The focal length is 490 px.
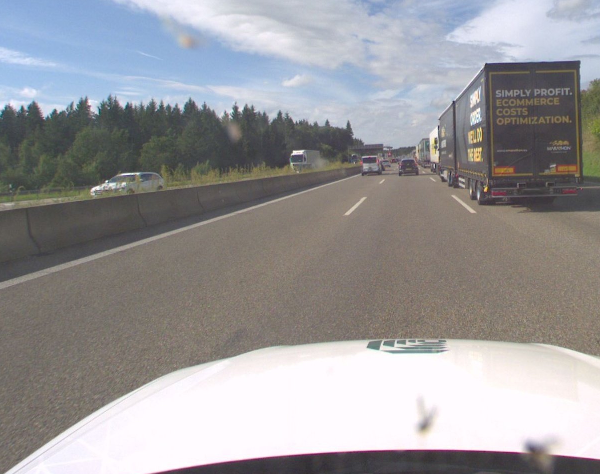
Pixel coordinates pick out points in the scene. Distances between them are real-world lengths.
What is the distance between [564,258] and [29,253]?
29.1ft

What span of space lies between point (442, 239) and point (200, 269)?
4221mm

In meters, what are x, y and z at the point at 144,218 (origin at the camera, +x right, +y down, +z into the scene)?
(-3.76, -0.55, 13.43)

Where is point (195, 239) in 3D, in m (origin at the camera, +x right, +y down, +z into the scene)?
(-2.03, 0.00, 10.70)

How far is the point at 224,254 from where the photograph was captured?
8.78m

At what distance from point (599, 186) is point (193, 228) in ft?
55.3

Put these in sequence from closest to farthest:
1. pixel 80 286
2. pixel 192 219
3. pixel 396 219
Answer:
pixel 80 286 → pixel 396 219 → pixel 192 219

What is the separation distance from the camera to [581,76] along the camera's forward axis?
11152mm

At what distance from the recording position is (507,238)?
852cm

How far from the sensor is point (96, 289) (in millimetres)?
6943

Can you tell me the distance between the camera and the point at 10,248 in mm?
9408

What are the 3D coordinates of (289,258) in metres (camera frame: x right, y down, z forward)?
(-0.11, 0.32, 8.02)

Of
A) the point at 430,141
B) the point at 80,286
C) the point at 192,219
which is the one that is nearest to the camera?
the point at 80,286

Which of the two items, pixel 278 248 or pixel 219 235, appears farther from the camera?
pixel 219 235

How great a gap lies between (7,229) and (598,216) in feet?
39.4

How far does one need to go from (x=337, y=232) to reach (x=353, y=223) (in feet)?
4.53

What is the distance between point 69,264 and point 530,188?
10.4 meters

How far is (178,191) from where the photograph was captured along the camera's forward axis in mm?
15323

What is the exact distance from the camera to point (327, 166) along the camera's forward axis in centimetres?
4480

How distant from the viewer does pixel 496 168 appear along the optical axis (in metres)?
12.1

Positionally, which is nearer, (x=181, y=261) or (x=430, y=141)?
(x=181, y=261)

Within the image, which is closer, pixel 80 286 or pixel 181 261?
pixel 80 286

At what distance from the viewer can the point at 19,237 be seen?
9645 millimetres
